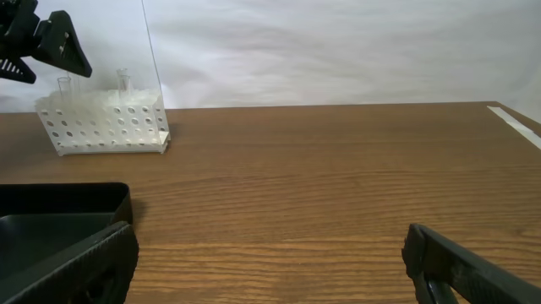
(1) Could you check which is nearer to the camera, the narrow white strip at pixel (517, 126) or the spot at pixel (456, 103)?
Solution: narrow white strip at pixel (517, 126)
(2) Compare the depth of the spot at pixel (234, 245) and the spot at pixel (189, 91); which is closer to the camera?
Solution: spot at pixel (234, 245)
(3) Which one's nearer, the spot at pixel (127, 176) or the spot at pixel (457, 79)?
Solution: spot at pixel (127, 176)
(4) the depth at the plain white wall at pixel (338, 51) in millimeters? Leave out the unit.
Solution: 572
(5) Is the distance from the camera to the spot at pixel (158, 113) greater than the distance to the spot at pixel (38, 67)?
Solution: no
